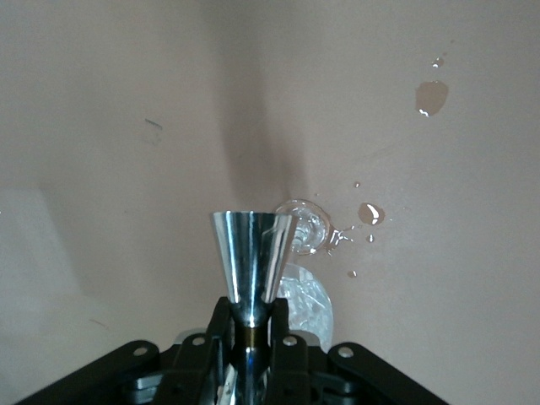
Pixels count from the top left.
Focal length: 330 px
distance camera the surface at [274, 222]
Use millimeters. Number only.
131

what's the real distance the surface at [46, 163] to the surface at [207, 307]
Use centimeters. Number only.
26.6

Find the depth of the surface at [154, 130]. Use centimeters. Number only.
34.7

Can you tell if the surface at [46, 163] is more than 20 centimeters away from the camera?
yes

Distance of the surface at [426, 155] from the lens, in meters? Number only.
0.312

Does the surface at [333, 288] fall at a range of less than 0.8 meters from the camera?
yes

